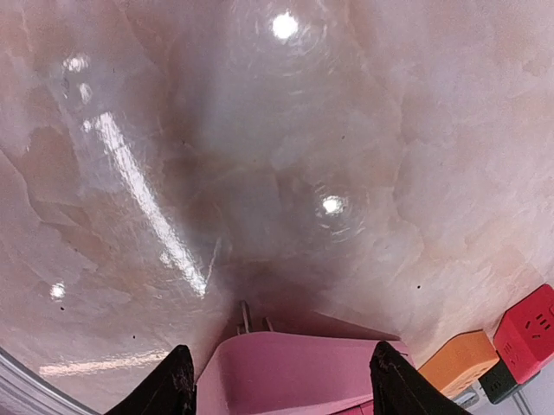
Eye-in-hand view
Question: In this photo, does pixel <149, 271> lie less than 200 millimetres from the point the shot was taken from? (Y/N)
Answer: Y.

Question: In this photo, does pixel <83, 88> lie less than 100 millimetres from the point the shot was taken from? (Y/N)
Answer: Y.

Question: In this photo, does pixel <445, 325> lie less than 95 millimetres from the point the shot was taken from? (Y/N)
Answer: N.

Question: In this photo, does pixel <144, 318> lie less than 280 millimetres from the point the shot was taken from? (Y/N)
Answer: Y.

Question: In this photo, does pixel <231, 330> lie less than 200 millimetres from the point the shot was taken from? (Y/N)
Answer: Y.

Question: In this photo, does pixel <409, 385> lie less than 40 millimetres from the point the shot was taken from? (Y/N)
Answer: N.

